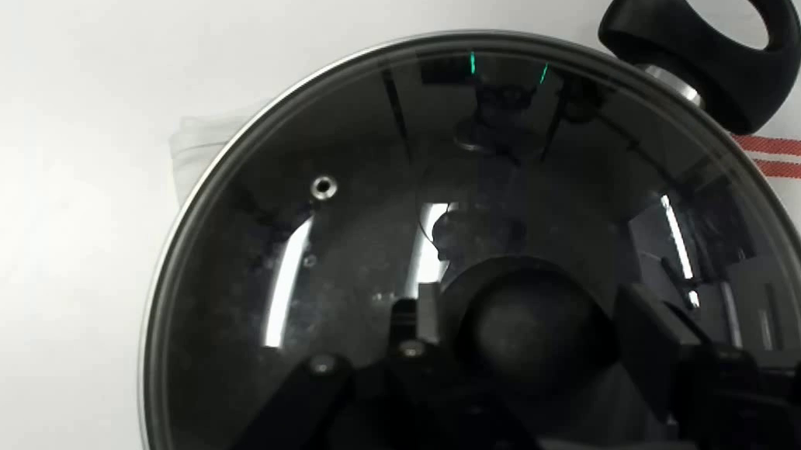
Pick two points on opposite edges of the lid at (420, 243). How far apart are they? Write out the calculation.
Real span ≈ 23.9 cm
Endpoints: (151, 307), (753, 166)
Apparent span = √((753 - 151)² + (307 - 166)²) = 618 px
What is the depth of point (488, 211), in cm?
27.9
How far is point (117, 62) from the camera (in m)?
0.330
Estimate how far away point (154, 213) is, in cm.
31.9
